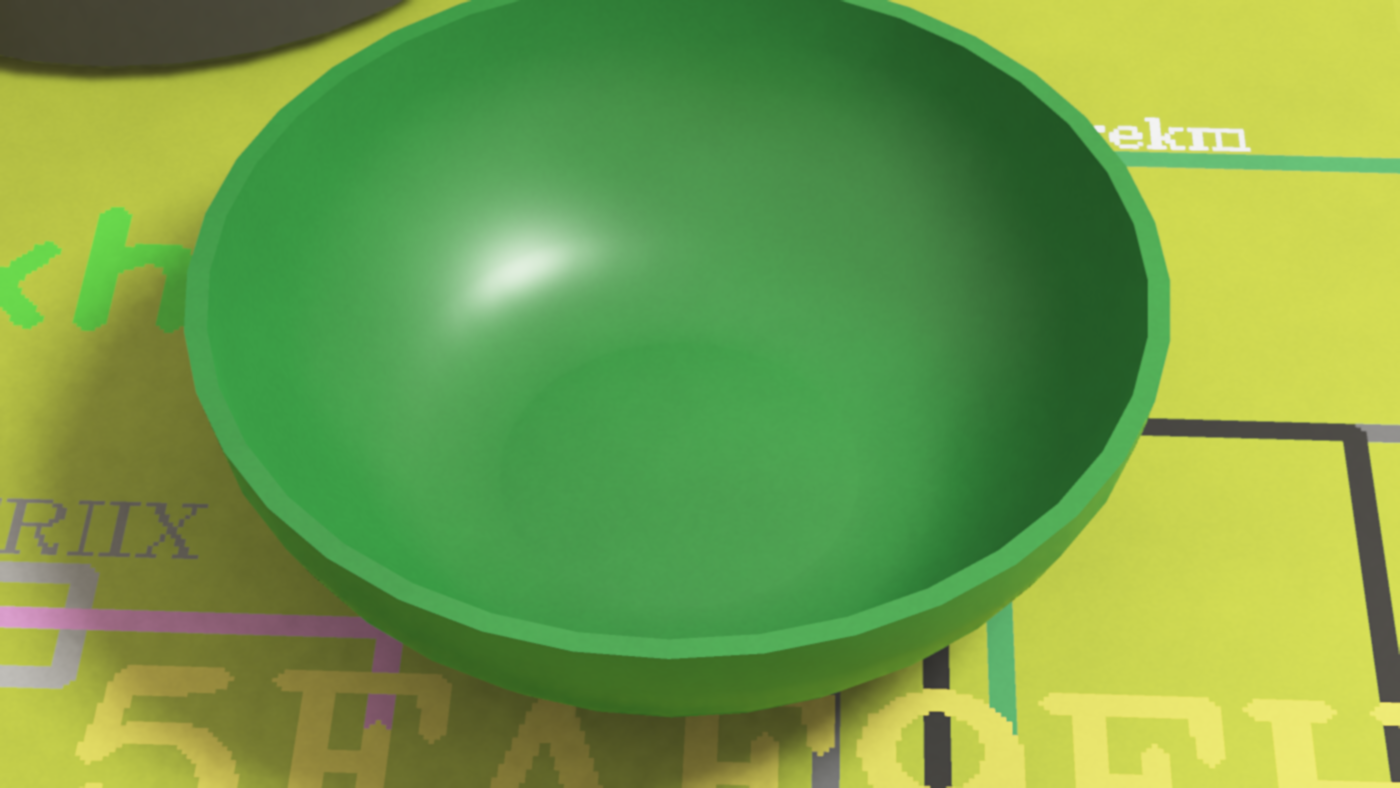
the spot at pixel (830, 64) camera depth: 46.6 cm
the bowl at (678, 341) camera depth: 46.6 cm
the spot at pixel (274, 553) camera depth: 44.2 cm
